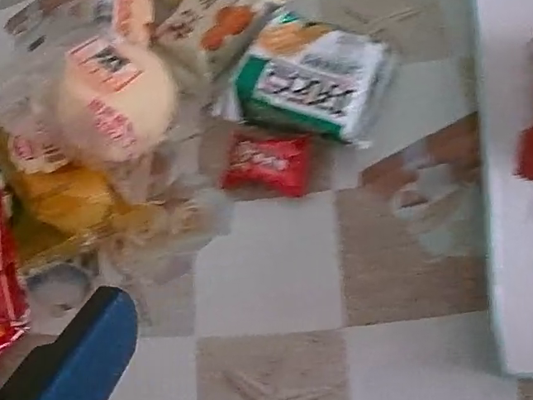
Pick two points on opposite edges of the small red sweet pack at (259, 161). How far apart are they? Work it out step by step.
Actual size ≈ 3.7 cm
Endpoints: (228, 158), (308, 167)
Apparent size = √((308 − 228)² + (167 − 158)²) = 81 px
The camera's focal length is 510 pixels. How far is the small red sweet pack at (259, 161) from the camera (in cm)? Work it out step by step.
Distance = focal length × actual size ÷ apparent size = 510 × 3.7 ÷ 81 = 23.3 cm
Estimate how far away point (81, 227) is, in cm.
21.9
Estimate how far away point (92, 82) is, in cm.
19.6
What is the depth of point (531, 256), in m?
0.198
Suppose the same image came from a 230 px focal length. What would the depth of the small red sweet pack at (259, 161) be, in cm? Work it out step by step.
Distance = focal length × actual size ÷ apparent size = 230 × 3.7 ÷ 81 = 10.5 cm
